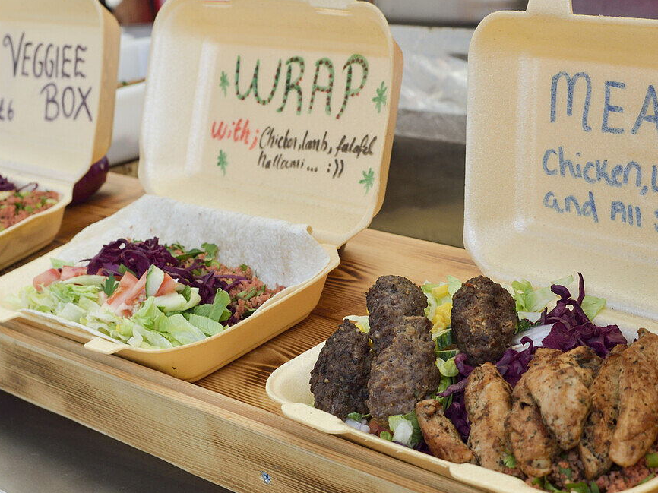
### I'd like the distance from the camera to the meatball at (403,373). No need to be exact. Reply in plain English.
Around 75 cm.

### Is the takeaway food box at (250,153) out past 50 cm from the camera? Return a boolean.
true

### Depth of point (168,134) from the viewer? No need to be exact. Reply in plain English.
Maybe 110 cm.

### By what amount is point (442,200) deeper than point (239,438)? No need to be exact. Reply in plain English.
Just about 34 cm.

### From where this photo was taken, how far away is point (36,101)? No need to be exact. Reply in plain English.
Its depth is about 120 cm.

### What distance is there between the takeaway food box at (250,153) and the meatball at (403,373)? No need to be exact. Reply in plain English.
That's roughly 37 cm.

